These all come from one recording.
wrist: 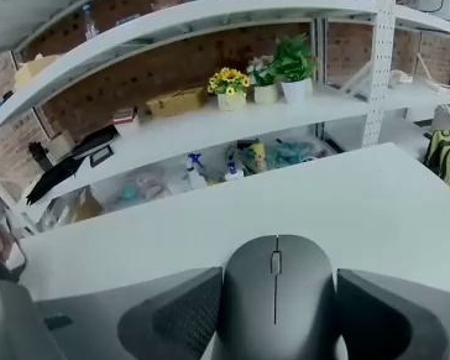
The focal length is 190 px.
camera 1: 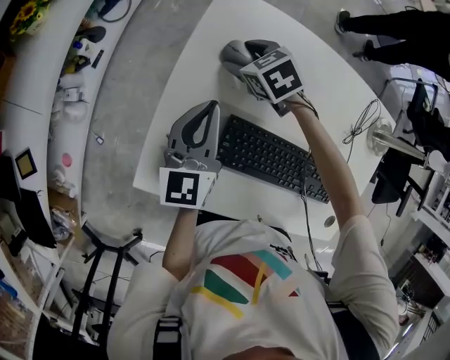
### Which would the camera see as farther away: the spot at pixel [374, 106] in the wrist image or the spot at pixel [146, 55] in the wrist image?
The spot at pixel [146, 55] in the wrist image

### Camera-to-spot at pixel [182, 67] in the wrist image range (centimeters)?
About 108.2 centimeters

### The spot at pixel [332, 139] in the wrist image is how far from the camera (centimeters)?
About 119.0 centimeters

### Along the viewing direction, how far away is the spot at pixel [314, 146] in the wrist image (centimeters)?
About 107.7 centimeters

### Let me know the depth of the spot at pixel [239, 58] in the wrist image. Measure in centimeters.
About 105.3 centimeters

